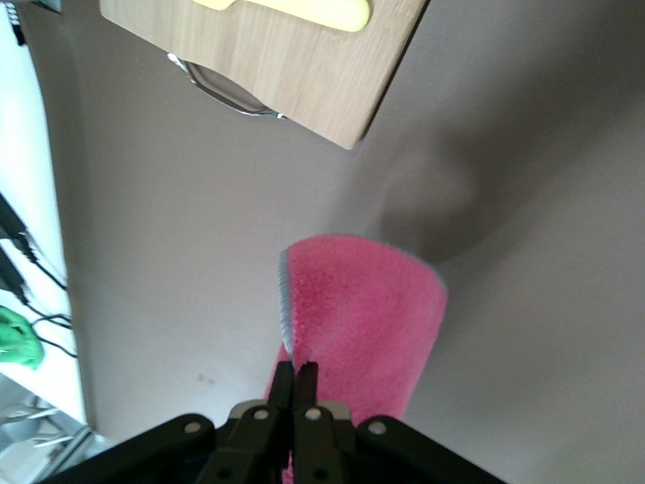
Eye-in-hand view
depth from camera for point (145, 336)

23.9 inches

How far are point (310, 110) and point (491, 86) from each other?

5.0 inches

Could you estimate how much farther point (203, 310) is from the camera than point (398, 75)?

9.4 inches

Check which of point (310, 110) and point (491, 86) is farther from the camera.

Point (310, 110)

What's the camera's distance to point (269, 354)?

20.1 inches

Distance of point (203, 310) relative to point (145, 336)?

6.4 inches

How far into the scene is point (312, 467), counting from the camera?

3.5 inches

